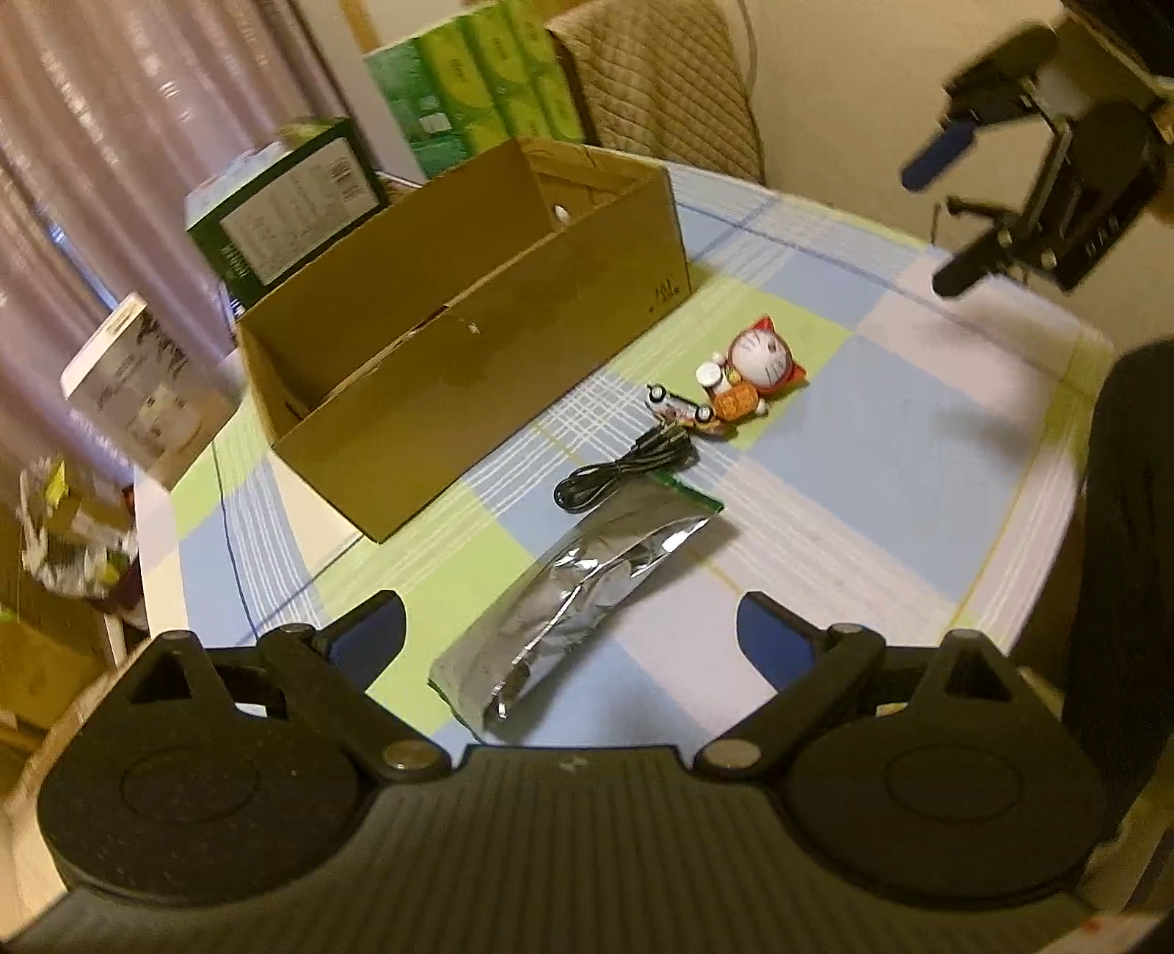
The open brown cardboard box lies at roughly 33 cm from the camera.
Edge to edge, the crumpled silver foil pouch spans 5 cm.
Comparing how far the small dark toy and the crumpled silver foil pouch are from the camera, the nearer is the crumpled silver foil pouch.
